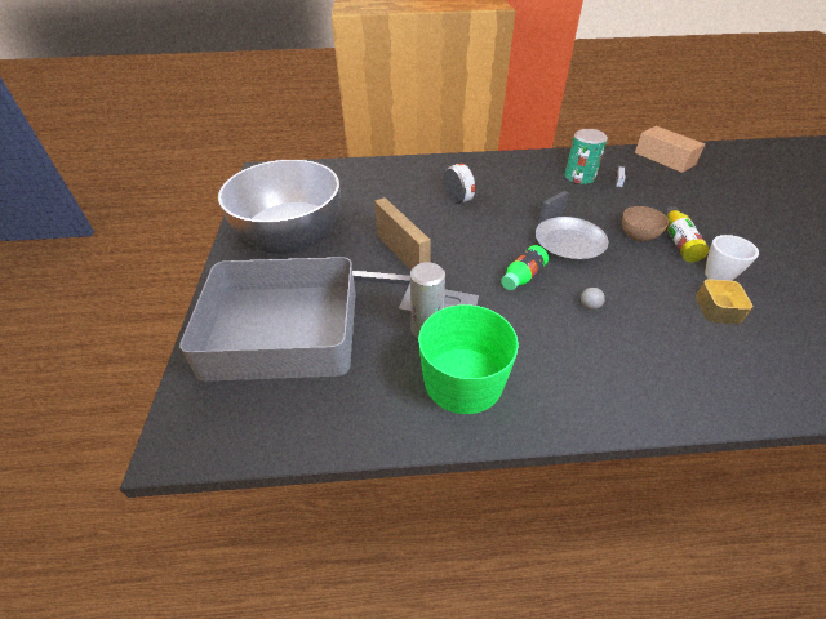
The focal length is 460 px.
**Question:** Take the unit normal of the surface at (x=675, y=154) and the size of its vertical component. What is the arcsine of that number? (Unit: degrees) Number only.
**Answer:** 1

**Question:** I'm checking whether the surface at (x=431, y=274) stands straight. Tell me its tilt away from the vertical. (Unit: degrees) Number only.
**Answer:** 89

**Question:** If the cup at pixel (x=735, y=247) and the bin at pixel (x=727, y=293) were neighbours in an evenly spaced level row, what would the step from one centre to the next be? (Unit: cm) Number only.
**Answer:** 10

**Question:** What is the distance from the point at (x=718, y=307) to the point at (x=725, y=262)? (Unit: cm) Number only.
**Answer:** 10

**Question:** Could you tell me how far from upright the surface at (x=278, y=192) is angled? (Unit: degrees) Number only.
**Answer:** 23

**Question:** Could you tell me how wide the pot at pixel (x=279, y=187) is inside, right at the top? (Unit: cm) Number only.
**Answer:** 23

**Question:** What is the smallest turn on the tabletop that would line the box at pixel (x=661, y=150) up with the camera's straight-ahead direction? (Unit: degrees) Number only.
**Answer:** 37

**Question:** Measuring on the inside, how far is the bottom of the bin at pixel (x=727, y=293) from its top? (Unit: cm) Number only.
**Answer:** 3

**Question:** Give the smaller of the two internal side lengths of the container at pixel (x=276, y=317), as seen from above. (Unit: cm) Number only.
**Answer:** 21

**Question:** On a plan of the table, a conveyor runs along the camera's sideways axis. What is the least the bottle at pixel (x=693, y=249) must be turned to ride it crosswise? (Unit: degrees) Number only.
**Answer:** 4

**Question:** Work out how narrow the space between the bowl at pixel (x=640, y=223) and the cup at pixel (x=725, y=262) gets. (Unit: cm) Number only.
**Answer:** 9

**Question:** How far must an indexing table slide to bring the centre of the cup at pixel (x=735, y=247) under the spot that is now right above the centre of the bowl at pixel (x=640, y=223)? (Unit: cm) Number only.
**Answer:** 17

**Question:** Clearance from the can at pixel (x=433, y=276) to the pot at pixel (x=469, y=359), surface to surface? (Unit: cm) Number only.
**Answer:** 2

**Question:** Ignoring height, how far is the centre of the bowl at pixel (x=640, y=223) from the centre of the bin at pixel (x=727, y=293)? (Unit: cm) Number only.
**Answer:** 23

